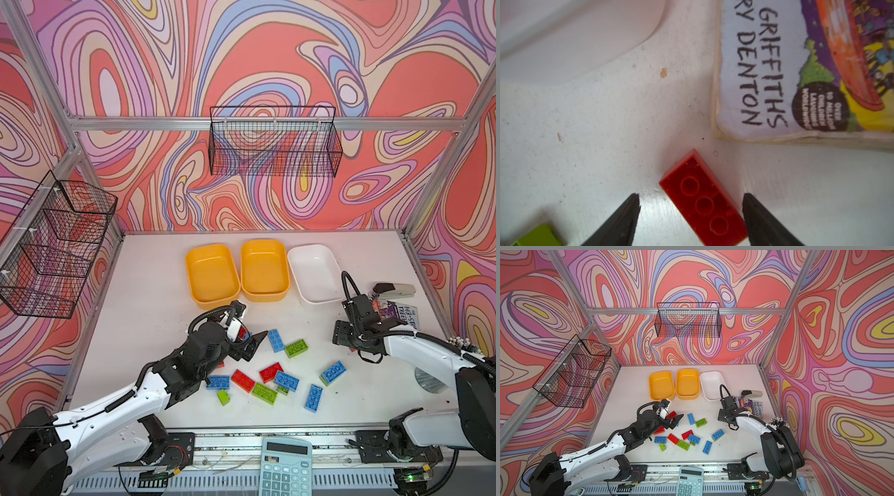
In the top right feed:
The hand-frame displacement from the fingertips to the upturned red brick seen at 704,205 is 1.2 centimeters to the right, 0.5 centimeters down and 0.0 centimeters back.
